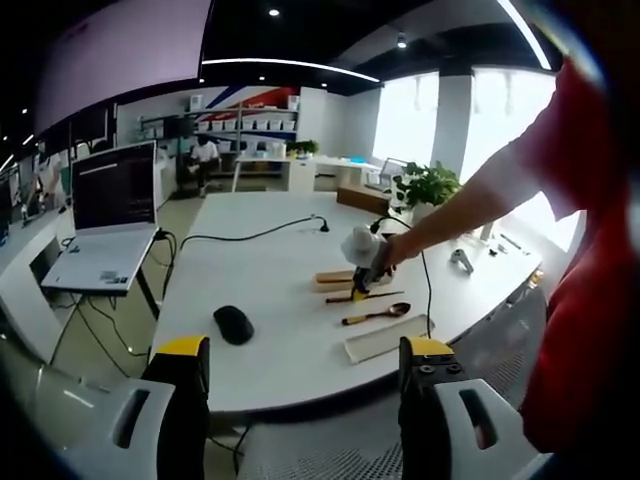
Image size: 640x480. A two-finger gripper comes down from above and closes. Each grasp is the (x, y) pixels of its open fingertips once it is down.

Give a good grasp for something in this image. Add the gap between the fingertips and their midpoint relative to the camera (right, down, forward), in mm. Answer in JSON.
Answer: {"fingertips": [[216, 336], [249, 317]], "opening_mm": 87, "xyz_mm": [-168, 170, 388]}

